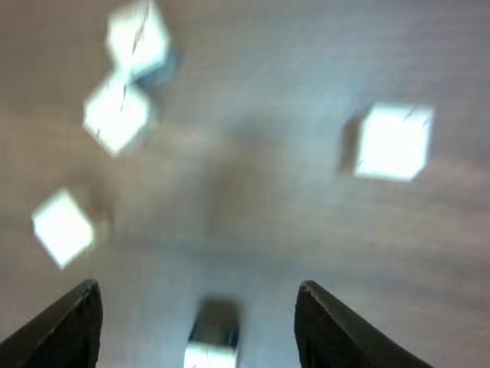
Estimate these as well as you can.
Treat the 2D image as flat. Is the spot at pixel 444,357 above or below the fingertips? Below.
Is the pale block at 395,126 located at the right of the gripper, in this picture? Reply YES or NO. YES.
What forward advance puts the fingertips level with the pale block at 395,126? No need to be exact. 10 cm.
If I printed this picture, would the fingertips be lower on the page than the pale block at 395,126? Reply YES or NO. YES.
